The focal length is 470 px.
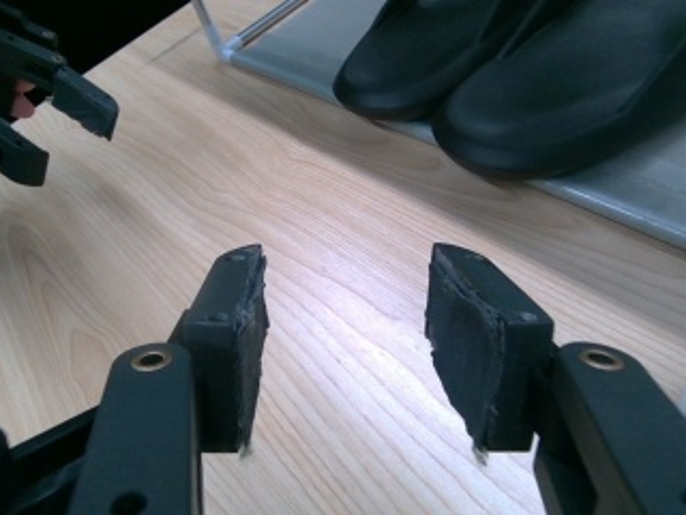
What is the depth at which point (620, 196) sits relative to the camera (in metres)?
0.234

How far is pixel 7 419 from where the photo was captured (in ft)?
0.806

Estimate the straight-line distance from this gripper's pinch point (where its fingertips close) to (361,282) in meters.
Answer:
0.134

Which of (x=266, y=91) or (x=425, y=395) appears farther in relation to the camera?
(x=266, y=91)

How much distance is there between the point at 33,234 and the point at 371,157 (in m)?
0.263

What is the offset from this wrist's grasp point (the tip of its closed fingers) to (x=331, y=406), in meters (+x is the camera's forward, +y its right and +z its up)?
(0.098, -0.006, -0.061)

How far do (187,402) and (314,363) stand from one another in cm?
16.8

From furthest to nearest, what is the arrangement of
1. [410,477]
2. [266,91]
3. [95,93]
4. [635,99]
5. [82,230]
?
[266,91] > [82,230] > [95,93] > [635,99] > [410,477]

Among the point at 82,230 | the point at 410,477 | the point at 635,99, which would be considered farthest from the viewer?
the point at 82,230

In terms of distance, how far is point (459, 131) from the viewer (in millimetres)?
243

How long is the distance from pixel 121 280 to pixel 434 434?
211mm

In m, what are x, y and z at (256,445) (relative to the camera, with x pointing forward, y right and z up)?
(0.207, -0.039, -0.085)

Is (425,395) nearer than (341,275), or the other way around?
(425,395)

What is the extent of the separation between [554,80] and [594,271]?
103 mm

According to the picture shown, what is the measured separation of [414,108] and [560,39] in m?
0.088

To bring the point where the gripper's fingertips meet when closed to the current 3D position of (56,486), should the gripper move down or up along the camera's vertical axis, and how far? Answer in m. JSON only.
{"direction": "down", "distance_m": 0.023}

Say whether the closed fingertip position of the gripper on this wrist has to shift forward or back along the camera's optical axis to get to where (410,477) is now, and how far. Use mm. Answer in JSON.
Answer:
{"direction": "forward", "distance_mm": 73}

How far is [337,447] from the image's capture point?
19.9 cm

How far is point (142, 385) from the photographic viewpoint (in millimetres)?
62

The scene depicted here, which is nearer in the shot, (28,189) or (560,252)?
(560,252)

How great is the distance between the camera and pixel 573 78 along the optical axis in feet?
0.817

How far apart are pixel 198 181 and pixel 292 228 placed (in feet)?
0.317

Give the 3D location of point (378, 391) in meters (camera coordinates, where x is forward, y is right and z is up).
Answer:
(0.210, 0.015, -0.060)

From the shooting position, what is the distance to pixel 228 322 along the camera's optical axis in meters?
0.071

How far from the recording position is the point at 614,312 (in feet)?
0.681

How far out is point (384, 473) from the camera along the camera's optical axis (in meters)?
0.189

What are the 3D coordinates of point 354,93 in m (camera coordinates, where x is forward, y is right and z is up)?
(0.288, 0.007, 0.101)
